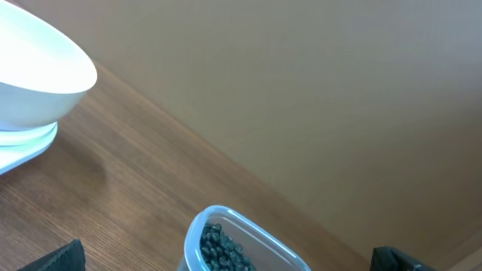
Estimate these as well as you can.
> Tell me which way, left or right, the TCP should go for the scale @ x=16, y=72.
left
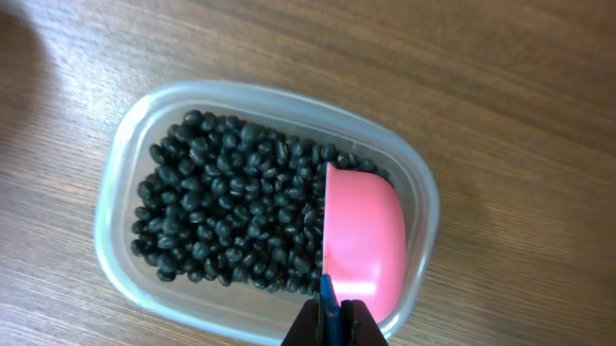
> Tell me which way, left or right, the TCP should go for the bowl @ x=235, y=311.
left
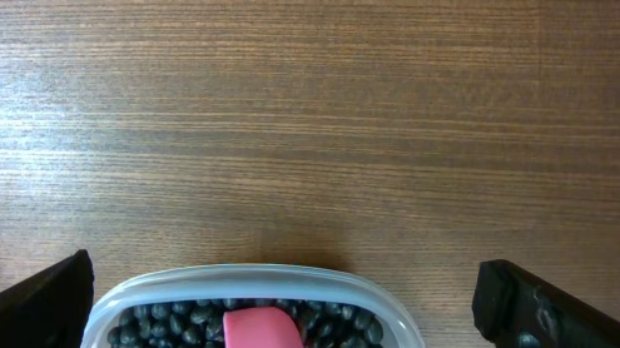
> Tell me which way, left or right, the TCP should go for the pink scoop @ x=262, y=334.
left
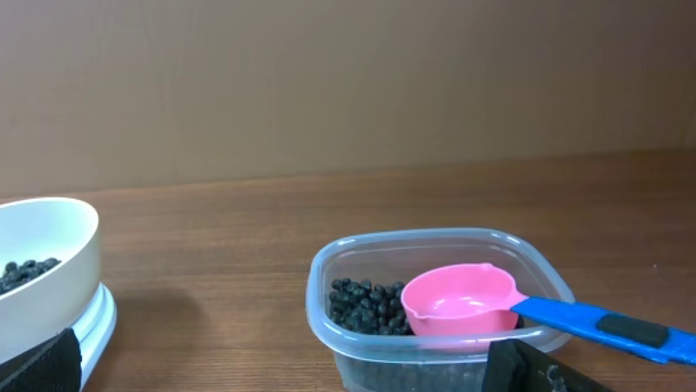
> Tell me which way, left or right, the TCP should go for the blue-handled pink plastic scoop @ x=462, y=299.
right
